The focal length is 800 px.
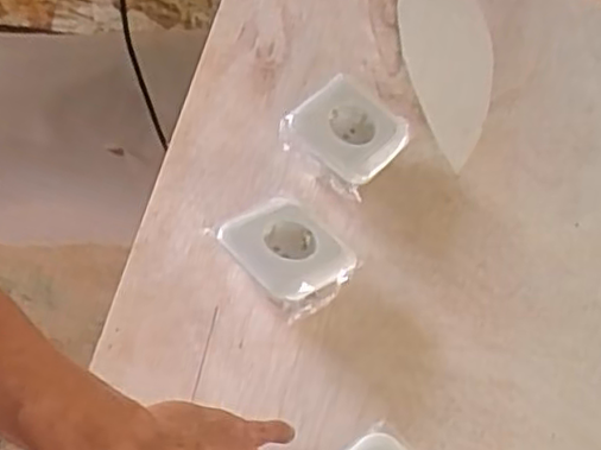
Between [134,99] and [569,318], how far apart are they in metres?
0.699

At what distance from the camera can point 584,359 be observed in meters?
0.553

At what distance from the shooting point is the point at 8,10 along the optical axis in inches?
38.91

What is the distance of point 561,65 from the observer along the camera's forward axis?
0.722 metres

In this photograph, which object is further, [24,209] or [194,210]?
[24,209]

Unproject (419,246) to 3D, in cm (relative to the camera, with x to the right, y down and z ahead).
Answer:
(9.1, 1.6, 60.5)

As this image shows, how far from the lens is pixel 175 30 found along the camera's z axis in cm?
97.7

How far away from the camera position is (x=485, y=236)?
0.611 meters

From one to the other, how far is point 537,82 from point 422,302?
25.9 centimetres

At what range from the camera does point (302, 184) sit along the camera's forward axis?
2.083 feet

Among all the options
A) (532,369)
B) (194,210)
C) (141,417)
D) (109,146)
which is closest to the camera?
(141,417)

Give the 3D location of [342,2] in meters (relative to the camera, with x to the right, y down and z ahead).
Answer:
(0.041, -0.213, 0.772)

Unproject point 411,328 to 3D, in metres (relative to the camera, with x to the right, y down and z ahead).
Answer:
(0.079, 0.074, 0.563)

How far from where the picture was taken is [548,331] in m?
0.564

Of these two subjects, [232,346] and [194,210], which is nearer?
[232,346]

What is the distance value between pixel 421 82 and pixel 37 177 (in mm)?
852

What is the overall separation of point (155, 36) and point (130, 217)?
48.5 cm

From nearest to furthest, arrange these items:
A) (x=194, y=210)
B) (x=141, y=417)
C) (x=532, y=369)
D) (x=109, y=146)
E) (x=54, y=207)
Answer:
(x=141, y=417) → (x=532, y=369) → (x=194, y=210) → (x=109, y=146) → (x=54, y=207)

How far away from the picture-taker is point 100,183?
1311 millimetres

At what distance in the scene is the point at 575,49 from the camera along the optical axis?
0.733 meters

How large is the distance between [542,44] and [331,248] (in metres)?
0.322

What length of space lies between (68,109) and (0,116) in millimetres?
117

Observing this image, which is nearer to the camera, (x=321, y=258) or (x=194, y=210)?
(x=321, y=258)
